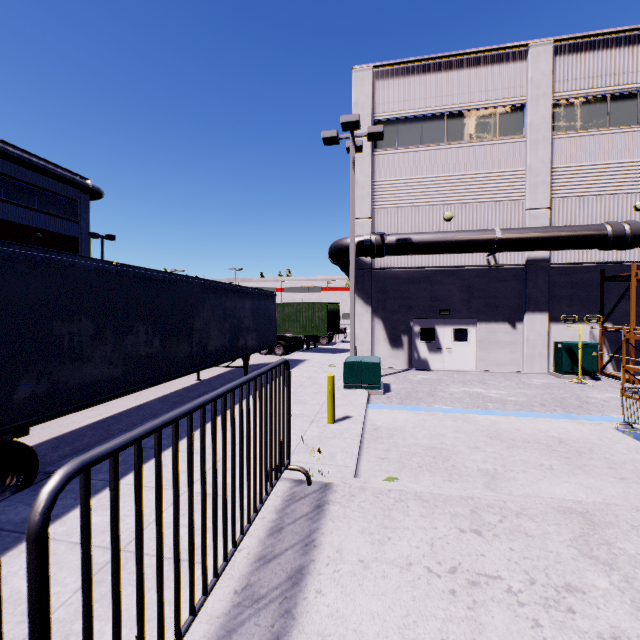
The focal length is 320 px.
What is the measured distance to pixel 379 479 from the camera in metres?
5.45

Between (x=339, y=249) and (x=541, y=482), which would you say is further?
(x=339, y=249)

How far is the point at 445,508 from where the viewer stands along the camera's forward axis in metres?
2.21

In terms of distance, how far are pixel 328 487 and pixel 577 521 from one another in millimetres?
1651

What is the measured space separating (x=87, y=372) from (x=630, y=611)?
7408 mm

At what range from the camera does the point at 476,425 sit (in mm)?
8031

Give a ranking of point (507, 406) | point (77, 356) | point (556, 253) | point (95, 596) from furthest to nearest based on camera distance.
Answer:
point (556, 253) → point (507, 406) → point (77, 356) → point (95, 596)

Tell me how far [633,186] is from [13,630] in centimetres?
2173

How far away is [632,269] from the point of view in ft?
41.1

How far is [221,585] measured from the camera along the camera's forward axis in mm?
1590

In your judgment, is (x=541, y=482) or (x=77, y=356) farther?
(x=77, y=356)

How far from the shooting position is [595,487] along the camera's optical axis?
5199mm

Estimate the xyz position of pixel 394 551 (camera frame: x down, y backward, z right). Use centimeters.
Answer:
(131, -181, 42)

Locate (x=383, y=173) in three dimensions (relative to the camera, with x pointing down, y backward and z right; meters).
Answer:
(-7.36, -16.08, 3.19)

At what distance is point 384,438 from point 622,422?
21.0ft

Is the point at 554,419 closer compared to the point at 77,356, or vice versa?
the point at 77,356

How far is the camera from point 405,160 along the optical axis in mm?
15867

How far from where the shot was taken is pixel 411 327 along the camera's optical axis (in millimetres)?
16016

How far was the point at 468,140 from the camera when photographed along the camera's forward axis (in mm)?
15289

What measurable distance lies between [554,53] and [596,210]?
739 centimetres

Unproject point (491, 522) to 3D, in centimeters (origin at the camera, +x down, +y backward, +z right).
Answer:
(131, -206, 111)

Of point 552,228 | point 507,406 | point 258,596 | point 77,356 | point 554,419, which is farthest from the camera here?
point 552,228

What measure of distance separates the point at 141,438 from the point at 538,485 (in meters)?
6.42
